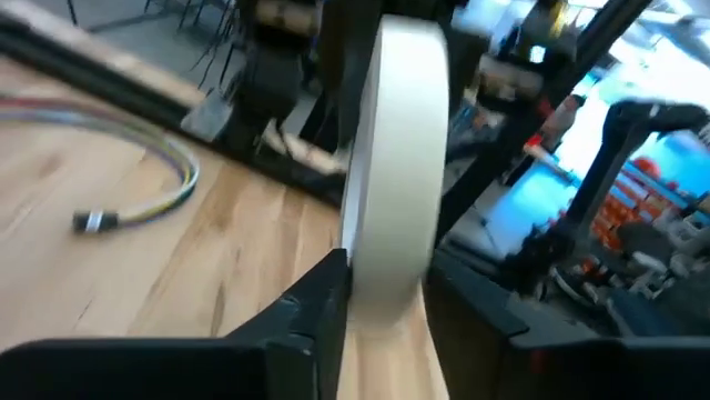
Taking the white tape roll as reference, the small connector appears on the left side in the photo.
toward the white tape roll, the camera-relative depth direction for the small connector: closer
